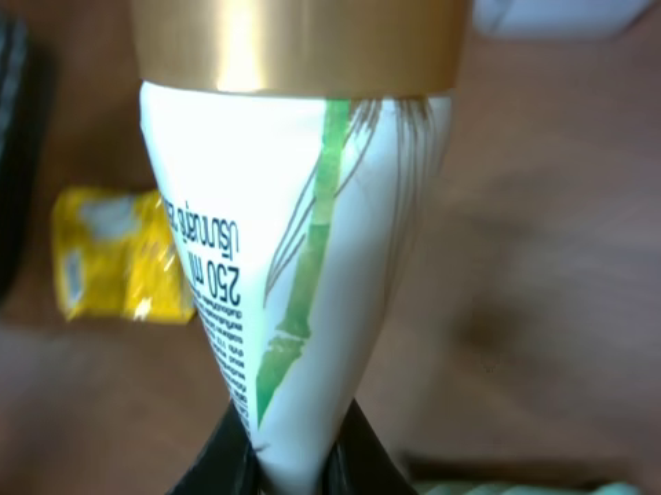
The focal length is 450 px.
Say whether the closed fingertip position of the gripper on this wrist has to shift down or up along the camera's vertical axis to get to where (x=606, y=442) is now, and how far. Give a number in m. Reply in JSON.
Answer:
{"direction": "down", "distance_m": 0.069}

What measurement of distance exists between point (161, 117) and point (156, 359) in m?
0.359

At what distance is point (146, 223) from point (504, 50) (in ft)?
0.989

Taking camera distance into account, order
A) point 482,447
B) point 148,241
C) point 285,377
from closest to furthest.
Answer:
point 285,377
point 482,447
point 148,241

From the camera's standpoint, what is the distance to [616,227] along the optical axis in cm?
26.3

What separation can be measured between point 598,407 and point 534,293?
67 millimetres

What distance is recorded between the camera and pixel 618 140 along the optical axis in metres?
0.269

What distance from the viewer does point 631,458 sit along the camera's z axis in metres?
0.243

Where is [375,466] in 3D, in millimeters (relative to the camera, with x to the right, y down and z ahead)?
(6, 30, 61)

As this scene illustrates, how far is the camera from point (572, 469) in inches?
9.91

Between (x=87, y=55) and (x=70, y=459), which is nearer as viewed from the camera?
(x=70, y=459)

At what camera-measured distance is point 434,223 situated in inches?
11.87

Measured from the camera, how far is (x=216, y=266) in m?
0.060

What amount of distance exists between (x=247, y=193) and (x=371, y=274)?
0.066 ft

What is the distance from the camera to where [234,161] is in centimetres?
5.5

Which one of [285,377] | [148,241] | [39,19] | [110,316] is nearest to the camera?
[285,377]

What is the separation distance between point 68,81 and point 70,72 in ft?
0.038

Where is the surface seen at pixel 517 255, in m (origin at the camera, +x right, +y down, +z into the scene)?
(0.112, 0.004, 0.279)

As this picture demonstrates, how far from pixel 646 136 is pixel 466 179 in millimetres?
97

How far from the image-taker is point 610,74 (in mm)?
276

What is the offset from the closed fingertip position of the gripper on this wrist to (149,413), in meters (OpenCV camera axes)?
(-0.146, 0.107, 0.273)

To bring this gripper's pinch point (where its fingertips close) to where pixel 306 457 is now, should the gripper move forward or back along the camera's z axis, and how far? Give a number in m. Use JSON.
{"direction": "back", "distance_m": 0.025}

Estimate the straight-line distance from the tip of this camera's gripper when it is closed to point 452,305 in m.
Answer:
0.212

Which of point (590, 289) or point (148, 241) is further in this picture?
point (148, 241)

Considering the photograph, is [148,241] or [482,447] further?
[148,241]

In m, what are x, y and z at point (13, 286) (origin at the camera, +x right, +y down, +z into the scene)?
(-0.358, 0.044, 0.471)

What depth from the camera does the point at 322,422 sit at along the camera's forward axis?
0.223 ft
